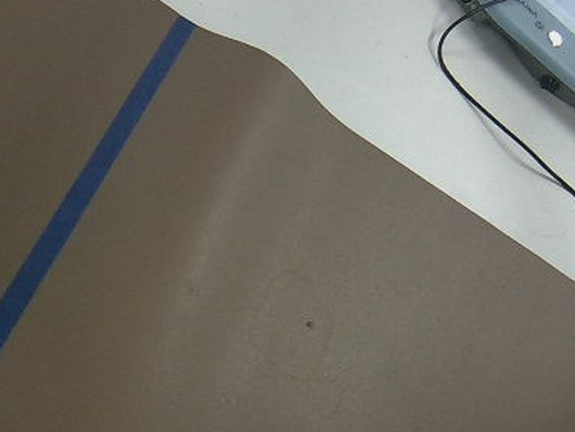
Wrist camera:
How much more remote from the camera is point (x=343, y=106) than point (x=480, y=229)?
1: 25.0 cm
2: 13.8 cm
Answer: 2
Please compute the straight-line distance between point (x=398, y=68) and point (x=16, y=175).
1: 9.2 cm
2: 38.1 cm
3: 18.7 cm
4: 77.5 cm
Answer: 2
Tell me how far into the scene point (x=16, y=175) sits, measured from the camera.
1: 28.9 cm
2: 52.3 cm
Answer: 1
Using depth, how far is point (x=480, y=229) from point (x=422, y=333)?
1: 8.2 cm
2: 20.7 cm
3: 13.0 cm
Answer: 1
